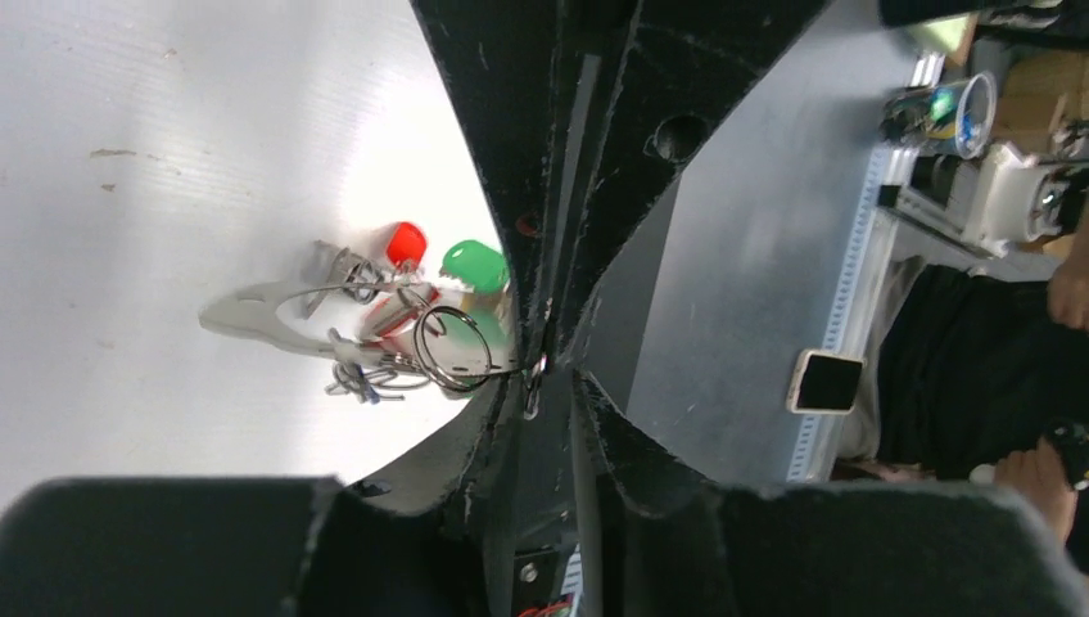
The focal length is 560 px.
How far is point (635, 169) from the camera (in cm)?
9.0
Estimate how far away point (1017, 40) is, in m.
2.735
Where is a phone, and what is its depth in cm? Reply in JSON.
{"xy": [826, 378], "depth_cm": 71.3}
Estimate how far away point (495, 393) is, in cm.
12.1
